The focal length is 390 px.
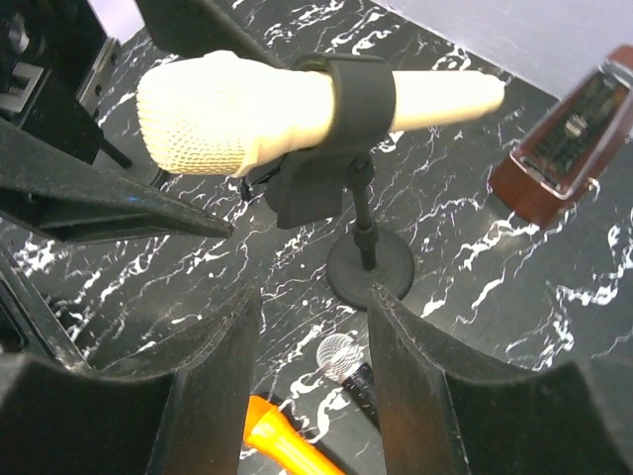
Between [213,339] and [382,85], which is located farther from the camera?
[382,85]

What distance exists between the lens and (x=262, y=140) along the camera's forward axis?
0.488 ft

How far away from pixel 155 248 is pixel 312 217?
38.9 cm

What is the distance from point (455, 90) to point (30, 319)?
0.627 meters

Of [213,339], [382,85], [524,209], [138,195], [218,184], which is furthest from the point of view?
[218,184]

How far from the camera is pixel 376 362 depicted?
0.124 meters

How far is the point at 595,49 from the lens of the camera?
0.459 metres

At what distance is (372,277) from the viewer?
47.8 centimetres

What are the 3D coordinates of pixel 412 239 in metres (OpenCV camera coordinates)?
(0.123, -0.002, 0.499)

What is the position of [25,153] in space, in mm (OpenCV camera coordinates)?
(-94, -28, 123)

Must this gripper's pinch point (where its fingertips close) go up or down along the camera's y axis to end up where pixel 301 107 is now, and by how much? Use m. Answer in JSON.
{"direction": "up", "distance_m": 0.075}

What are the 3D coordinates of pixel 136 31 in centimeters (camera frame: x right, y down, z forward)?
(-34.0, -39.7, 72.5)

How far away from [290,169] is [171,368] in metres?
0.149

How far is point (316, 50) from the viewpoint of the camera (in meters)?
0.637

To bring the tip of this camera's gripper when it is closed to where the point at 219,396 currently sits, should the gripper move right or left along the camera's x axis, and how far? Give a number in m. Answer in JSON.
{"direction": "left", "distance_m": 0.021}

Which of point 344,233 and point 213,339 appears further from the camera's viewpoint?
point 344,233

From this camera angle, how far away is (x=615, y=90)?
12.69 inches

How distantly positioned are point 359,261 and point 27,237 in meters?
0.518

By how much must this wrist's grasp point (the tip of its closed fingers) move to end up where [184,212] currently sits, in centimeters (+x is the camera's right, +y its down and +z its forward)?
(-5.5, -3.2, 1.6)

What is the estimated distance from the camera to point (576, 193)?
1.412 ft

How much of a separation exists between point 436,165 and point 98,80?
0.434 meters

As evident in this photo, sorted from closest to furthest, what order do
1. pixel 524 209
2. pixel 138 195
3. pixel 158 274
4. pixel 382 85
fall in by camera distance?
1. pixel 138 195
2. pixel 382 85
3. pixel 524 209
4. pixel 158 274

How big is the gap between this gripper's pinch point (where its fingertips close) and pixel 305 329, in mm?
344

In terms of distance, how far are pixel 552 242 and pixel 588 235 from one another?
44 mm

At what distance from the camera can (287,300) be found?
1.631ft

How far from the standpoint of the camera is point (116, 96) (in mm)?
673

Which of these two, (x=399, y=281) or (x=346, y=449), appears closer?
(x=346, y=449)
